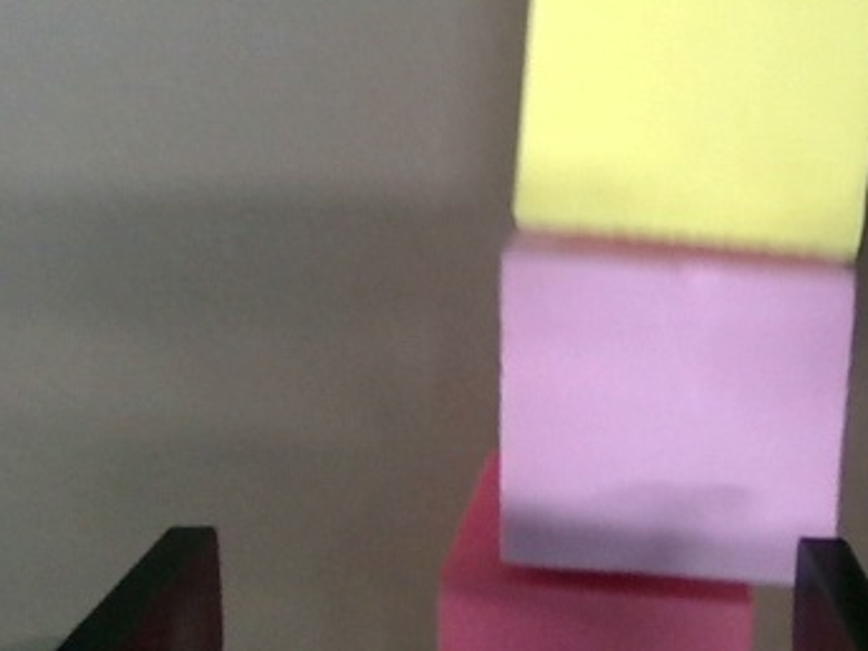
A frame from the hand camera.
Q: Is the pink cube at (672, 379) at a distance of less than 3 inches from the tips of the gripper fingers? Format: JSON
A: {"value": true}
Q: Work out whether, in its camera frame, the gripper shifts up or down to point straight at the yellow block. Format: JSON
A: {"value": "up"}
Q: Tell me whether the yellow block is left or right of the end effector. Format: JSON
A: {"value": "right"}
